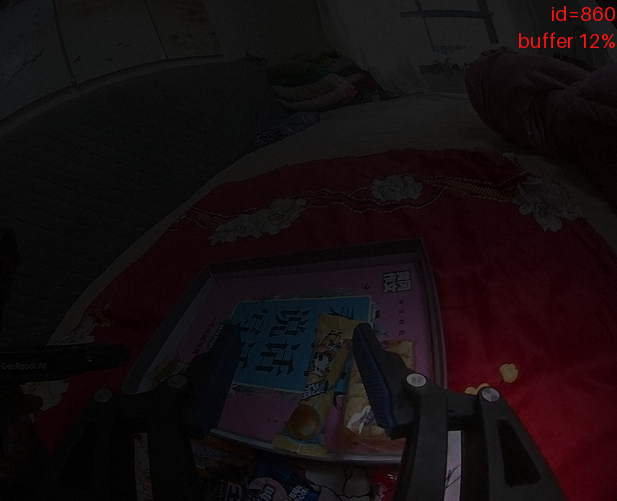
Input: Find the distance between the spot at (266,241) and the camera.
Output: ~42.2 centimetres
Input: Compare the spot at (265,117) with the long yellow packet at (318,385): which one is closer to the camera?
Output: The long yellow packet at (318,385)
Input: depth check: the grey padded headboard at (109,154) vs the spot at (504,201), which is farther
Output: The grey padded headboard at (109,154)
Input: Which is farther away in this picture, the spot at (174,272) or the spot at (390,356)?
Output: The spot at (174,272)
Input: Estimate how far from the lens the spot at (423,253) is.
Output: ~25.6 centimetres
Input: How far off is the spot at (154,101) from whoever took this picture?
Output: ~79.1 centimetres
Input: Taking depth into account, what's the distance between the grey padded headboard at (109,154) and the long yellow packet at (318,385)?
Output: ~88.8 centimetres
